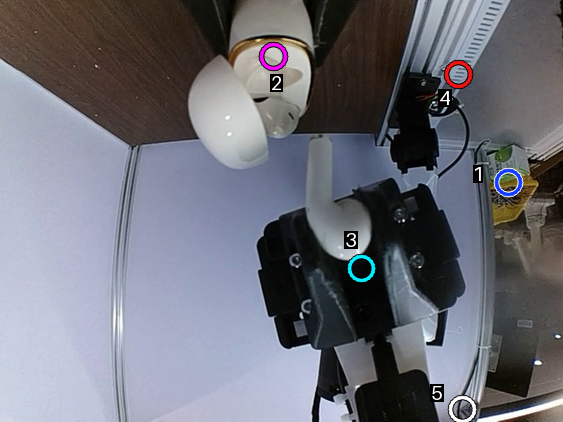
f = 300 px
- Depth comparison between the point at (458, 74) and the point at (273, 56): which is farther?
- The point at (458, 74) is further away.
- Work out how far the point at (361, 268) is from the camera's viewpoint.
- 136 millimeters.
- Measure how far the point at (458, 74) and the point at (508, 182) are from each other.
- 536 millimeters
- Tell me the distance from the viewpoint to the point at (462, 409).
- Maybe 563 millimeters.
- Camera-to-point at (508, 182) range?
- Approximately 730 millimeters.
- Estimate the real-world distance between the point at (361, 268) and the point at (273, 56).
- roughly 104 millimeters
